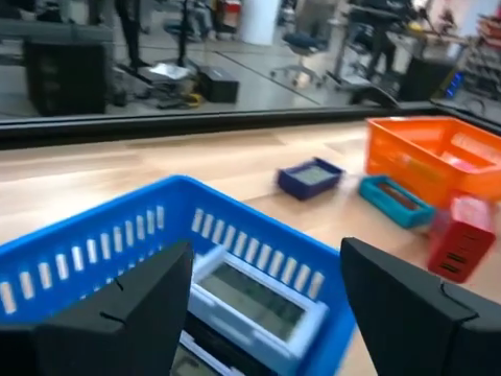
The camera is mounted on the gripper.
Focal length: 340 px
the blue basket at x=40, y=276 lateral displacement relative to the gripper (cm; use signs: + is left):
9.1
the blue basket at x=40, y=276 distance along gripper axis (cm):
2.0
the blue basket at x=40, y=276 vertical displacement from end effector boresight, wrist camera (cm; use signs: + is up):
-2.4
